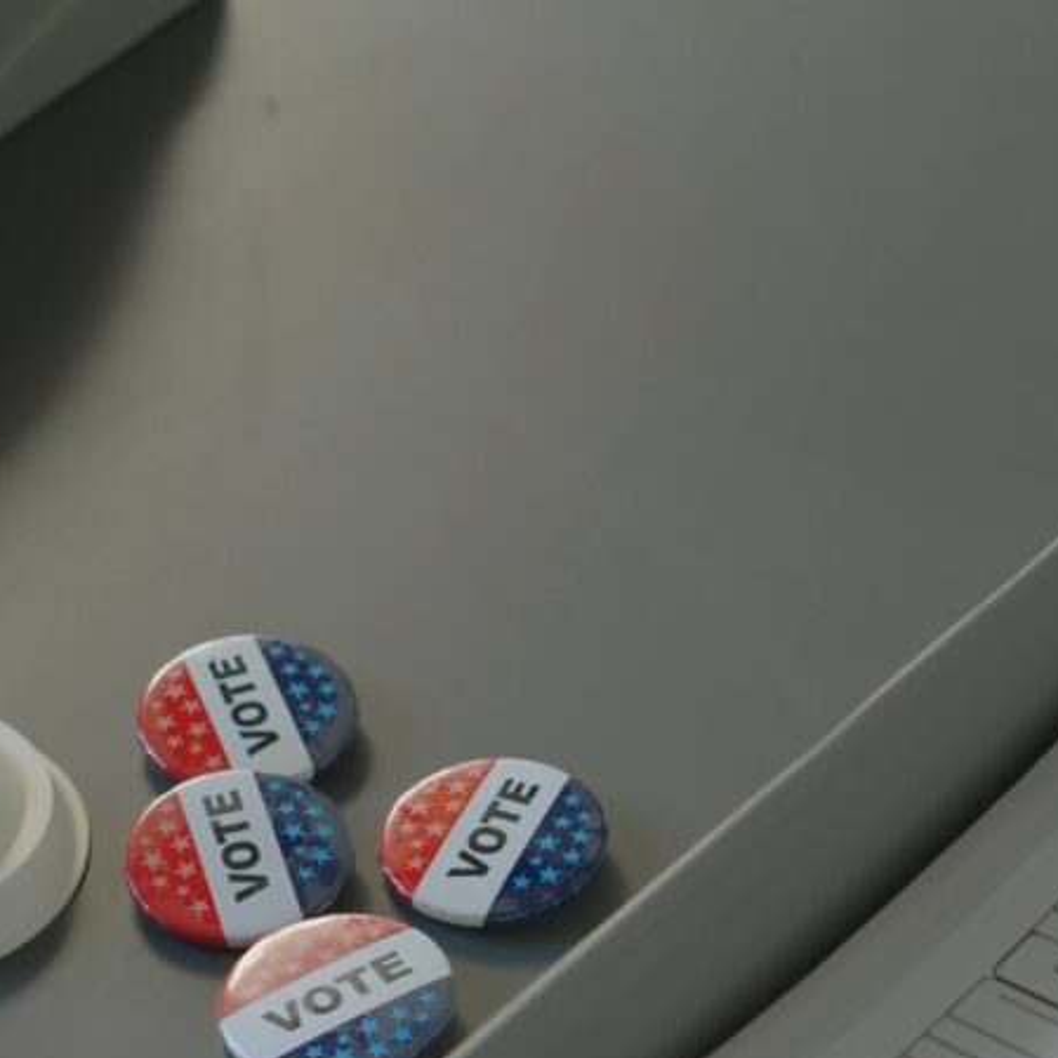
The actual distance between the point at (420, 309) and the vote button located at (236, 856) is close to 17.4 centimeters.
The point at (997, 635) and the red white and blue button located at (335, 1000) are 12.3 centimeters apart.
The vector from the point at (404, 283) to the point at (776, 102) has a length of 11.0 centimeters.
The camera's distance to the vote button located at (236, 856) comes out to 72.8 centimeters.
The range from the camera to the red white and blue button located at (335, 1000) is 70.2 centimeters.
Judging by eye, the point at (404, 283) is 86.8 centimeters from the camera.
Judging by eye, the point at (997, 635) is 68.5 centimeters from the camera.
